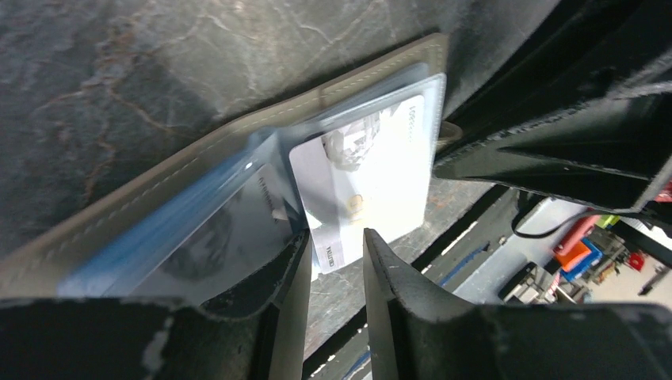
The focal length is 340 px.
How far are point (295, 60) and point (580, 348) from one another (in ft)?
0.321

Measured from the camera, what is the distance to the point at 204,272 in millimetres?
120

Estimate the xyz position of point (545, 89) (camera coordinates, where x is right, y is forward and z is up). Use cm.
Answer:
(6.9, 11.6, 3.5)

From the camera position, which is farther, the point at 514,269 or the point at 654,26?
the point at 514,269

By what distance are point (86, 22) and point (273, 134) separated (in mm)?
55

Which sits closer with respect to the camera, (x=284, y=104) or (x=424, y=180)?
(x=284, y=104)

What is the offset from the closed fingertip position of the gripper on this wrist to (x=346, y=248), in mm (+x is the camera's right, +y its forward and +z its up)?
(4, 19, -10)

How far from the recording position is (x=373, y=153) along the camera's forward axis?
13.4cm

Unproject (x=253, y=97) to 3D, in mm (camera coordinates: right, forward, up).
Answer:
(-26, 103, 28)

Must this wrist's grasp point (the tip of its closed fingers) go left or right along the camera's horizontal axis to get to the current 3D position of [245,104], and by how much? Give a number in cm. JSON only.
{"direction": "left", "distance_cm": 2.7}

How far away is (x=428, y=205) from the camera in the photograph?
0.722ft

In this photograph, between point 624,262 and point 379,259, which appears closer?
point 379,259

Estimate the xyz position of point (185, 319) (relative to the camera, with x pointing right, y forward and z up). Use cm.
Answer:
(-1.5, 3.4, -1.3)

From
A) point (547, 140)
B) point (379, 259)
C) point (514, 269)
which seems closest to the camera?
point (379, 259)

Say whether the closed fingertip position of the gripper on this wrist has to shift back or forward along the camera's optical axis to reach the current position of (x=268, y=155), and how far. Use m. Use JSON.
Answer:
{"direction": "back", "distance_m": 0.034}

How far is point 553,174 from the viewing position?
0.147 m

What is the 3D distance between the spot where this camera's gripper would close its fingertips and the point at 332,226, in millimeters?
4

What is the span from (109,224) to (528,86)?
0.151m

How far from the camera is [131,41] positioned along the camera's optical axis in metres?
0.077

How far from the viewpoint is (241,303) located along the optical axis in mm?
70

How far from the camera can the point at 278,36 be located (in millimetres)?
96

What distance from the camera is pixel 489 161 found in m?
0.147

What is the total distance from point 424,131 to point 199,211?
9.2 centimetres

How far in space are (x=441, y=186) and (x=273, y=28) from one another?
15.2 centimetres

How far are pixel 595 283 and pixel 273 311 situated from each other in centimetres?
608.1

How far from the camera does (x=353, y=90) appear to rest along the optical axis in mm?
119

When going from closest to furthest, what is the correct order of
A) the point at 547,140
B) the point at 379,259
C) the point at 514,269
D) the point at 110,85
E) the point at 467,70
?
the point at 110,85, the point at 379,259, the point at 547,140, the point at 467,70, the point at 514,269
